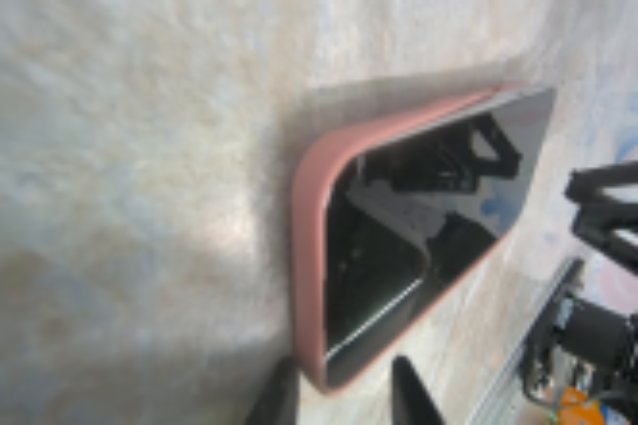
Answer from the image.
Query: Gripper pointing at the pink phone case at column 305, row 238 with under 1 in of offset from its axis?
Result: no
